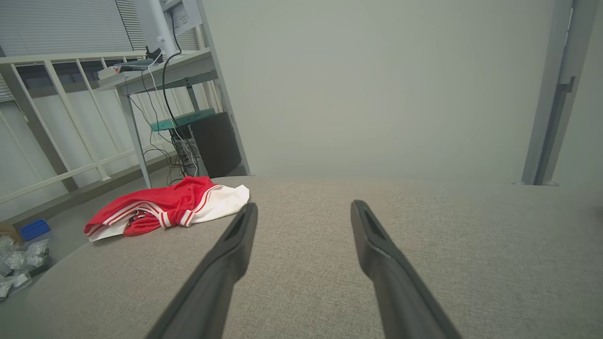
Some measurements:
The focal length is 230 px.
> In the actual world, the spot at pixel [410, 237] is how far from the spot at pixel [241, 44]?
Estimated: 809 mm.
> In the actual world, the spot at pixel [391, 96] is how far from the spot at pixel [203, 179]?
Estimated: 551 mm.
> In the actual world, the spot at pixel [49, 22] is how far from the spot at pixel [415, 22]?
Estimated: 2525 mm.
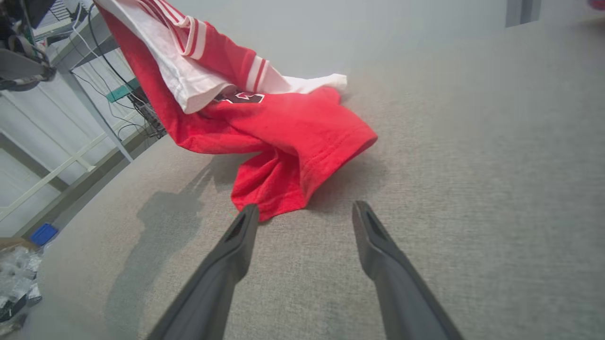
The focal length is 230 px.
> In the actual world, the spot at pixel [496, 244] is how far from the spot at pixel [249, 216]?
Estimated: 131 mm.
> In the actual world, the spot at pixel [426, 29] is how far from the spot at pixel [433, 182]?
Estimated: 607 mm.
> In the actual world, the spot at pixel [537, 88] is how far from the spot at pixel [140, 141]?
Estimated: 2832 mm.
